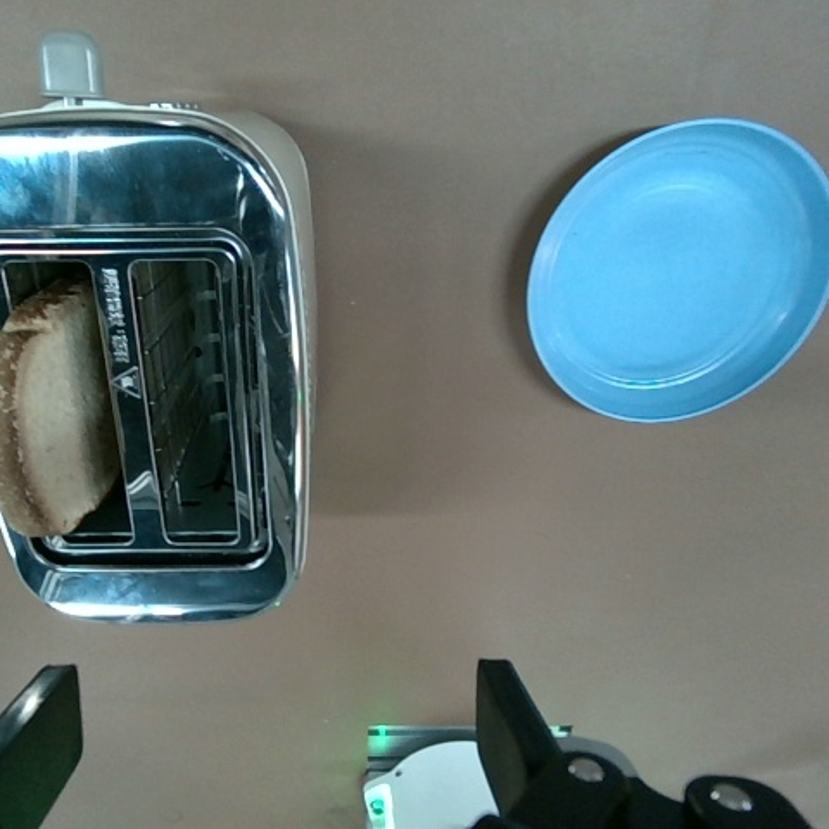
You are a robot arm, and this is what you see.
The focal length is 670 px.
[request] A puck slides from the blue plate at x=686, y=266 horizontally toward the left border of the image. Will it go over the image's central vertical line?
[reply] yes
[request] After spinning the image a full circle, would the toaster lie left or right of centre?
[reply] left
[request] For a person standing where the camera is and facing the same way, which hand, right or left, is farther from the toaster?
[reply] right
